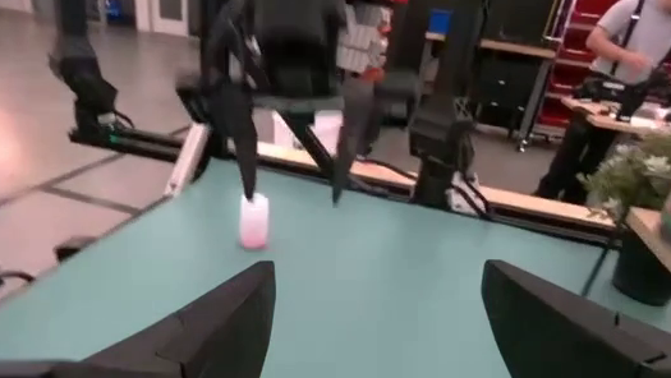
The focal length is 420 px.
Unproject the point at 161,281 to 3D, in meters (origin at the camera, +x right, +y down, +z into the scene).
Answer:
(-0.178, 0.095, 0.421)

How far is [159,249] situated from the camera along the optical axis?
0.469m

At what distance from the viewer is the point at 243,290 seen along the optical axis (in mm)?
84

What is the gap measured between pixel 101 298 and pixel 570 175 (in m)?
2.612

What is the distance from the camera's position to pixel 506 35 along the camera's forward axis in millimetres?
3926

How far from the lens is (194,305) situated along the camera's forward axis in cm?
7.7

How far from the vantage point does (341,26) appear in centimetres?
27.9

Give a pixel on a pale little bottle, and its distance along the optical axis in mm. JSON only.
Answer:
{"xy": [253, 221], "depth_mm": 483}

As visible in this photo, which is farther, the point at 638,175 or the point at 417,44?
the point at 417,44

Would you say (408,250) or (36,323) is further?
(408,250)

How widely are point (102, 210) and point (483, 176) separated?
2427 millimetres

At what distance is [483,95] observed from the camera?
4.001 metres

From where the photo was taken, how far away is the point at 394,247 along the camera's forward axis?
20.91 inches

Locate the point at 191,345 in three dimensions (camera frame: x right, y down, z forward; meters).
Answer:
(-0.022, 0.024, 0.061)

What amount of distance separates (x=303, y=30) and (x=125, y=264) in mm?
319

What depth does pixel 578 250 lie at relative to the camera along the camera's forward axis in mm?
576

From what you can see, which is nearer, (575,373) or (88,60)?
(575,373)

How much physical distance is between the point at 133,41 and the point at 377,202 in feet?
18.649
